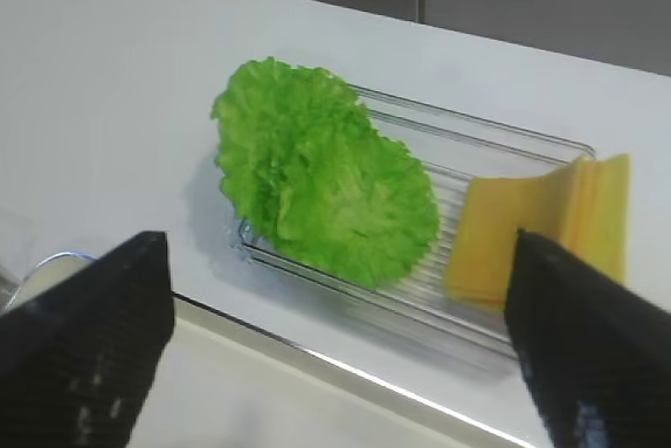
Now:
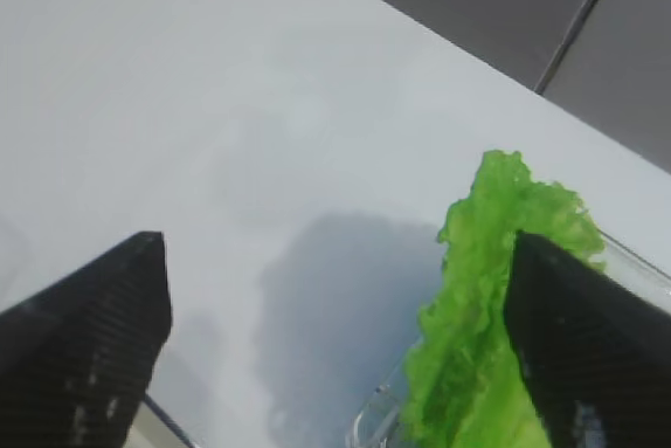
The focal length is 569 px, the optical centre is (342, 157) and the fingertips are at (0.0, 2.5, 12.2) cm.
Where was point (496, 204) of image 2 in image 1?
[258, 90]
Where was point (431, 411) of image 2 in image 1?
[263, 212]
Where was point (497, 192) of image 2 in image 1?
[257, 83]
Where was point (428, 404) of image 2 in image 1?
[258, 209]
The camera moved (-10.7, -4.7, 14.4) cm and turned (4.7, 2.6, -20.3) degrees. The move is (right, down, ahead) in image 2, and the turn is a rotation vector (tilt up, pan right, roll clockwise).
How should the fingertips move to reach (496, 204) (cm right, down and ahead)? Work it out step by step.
Same point in image 1: (258, 90)
Lens distortion: small
Corrected for the turn = (258, 90) rotated by (-4.7, -2.6, 20.3) degrees = (253, 106)
Disparity in x = 253 − 496 = -243 px
Pixels from centre = 253 − 342 = -89 px
Depth = (focal length × move right − pixels from centre × move ahead) / disparity = (569 × (-10.7) − (-89) × 14.4) / (-243) = (-6088.3 − (-1281.6)) / (-243) = -4806.7 / (-243) = 19.8 cm
Right of the camera = (x − centre x) × depth / focal length = (496 − 342) × 19.8 / 569 = 5.4 cm
Down from the camera = (y − centre y) × depth / focal length = (204 − 157) × 19.8 / 569 = 1.6 cm
Offset = (right, down, depth) − fingertips = (5.4, 1.6, 19.8) − (0.0, 2.5, 12.2) = (5.4, -0.9, 7.6) cm
Would closing now pinch that exact spot? no
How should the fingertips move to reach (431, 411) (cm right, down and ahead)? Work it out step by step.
Same point in image 1: (263, 212)
Lens distortion: small
Corrected for the turn = (263, 212) rotated by (-4.7, -2.6, 20.3) degrees = (213, 223)
Disparity in x = 213 − 431 = -218 px
Pixels from centre = 213 − 342 = -129 px
Depth = (focal length × move right − pixels from centre × move ahead) / disparity = (569 × (-10.7) − (-129) × 14.4) / (-218) = (-6088.3 − (-1857.6)) / (-218) = -4230.7 / (-218) = 19.4 cm
Right of the camera = (x − centre x) × depth / focal length = (431 − 342) × 19.4 / 569 = 3.0 cm
Down from the camera = (y − centre y) × depth / focal length = (411 − 157) × 19.4 / 569 = 8.7 cm
Offset = (right, down, depth) − fingertips = (3.0, 8.7, 19.4) − (0.0, 2.5, 12.2) = (3.0, 6.2, 7.2) cm
Would closing now pinch that exact spot? no
